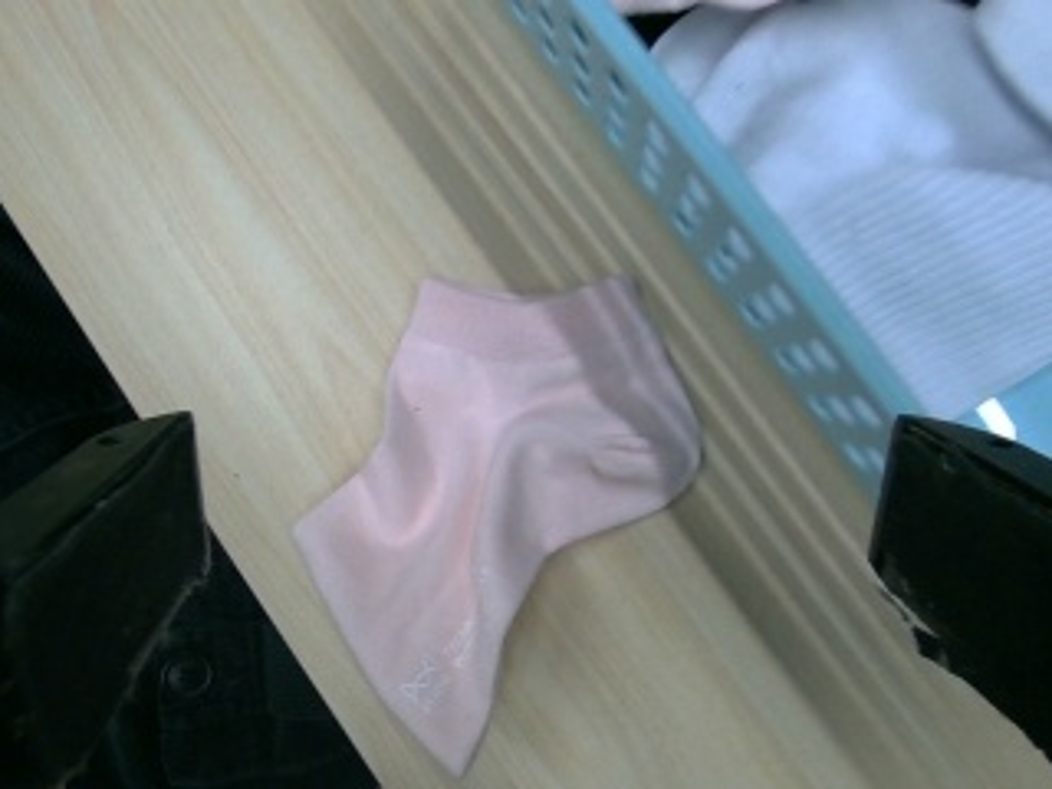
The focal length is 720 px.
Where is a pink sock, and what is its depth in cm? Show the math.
Position in the image: (501, 471)
Opposite edges: (349, 645), (633, 286)
Apparent span = √((633 - 349)² + (645 - 286)²) = 458 px
Real span ≈ 13.8 cm
Distance = focal length × real span / apparent span = 720 × 13.8 / 458 = 21.7 cm
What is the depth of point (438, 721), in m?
0.215
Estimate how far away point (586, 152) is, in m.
0.214
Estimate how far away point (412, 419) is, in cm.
21.9
